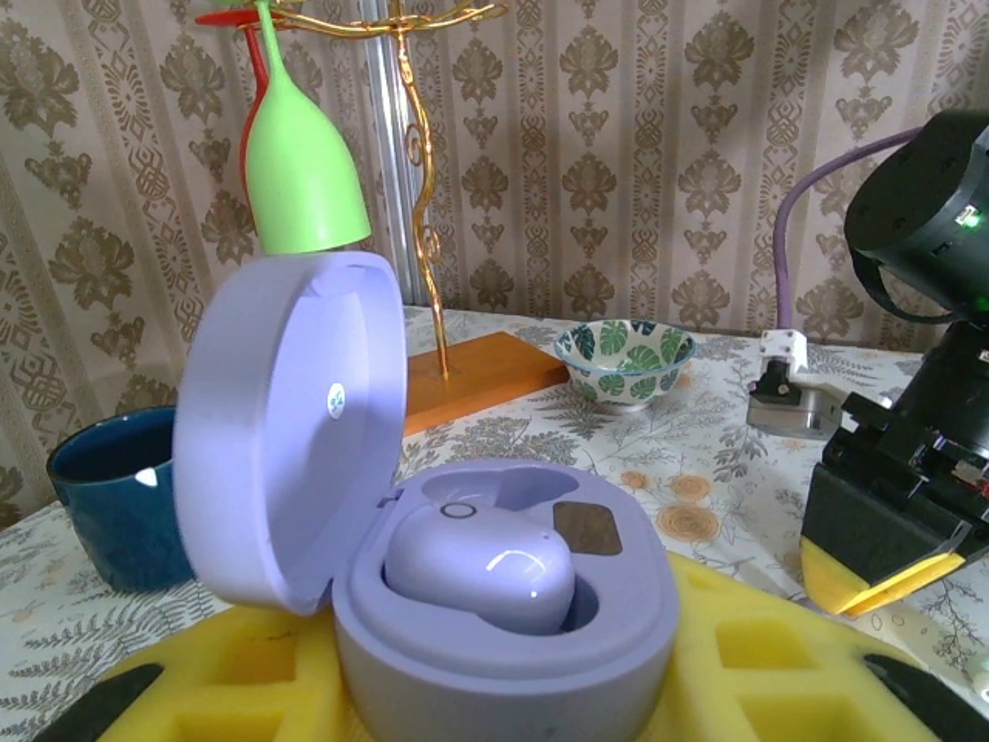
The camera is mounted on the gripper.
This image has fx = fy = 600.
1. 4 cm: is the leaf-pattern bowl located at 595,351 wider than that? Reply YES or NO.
YES
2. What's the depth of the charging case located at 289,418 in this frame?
9.4 cm
